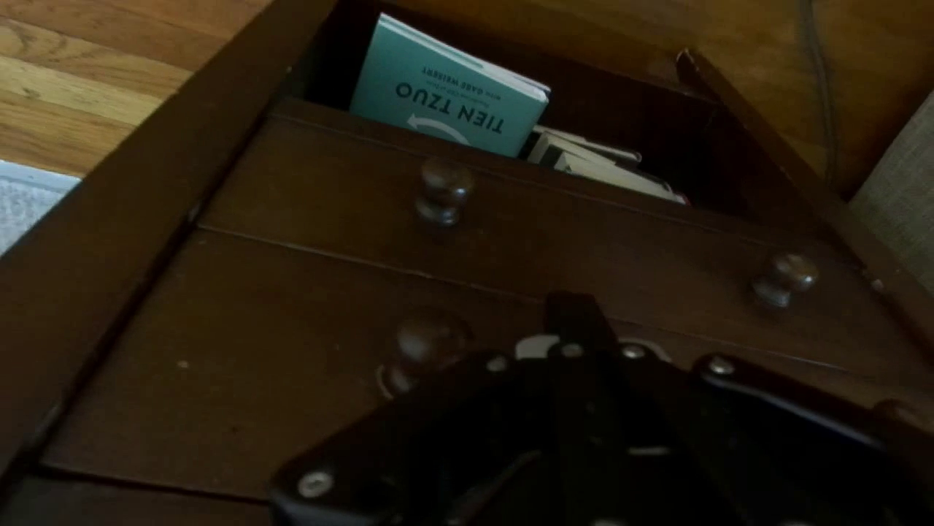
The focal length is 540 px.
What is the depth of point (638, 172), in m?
0.559
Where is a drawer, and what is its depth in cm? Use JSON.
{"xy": [319, 191], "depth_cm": 24.1}
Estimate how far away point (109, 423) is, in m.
0.140
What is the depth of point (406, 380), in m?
0.168
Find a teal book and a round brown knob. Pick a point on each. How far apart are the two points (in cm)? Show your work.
Teal book: pixel (435, 92), depth: about 46.6 cm
Round brown knob: pixel (446, 176), depth: about 23.9 cm
Gap in the image plane: about 11.2 cm
Depth gap = 46.6 - 23.9 = 22.7 cm
Straight-line distance = sqrt(gap in the image plane^2 + depth gap^2) = sqrt(11.2^2 + 22.7^2) = 25.3 cm
